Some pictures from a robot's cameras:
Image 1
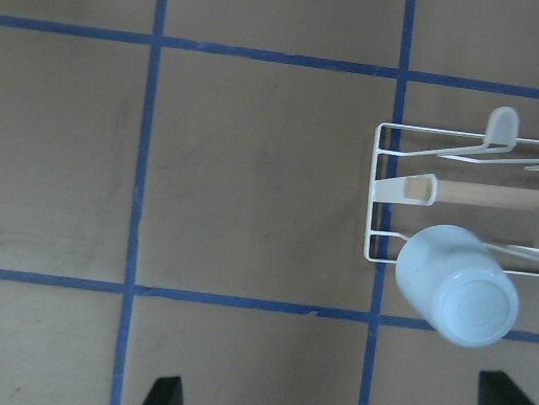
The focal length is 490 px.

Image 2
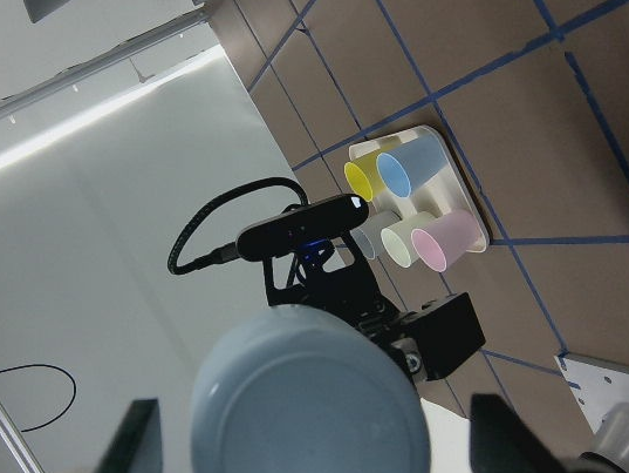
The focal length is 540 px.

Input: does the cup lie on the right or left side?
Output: Right
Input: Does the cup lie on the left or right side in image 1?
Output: Right
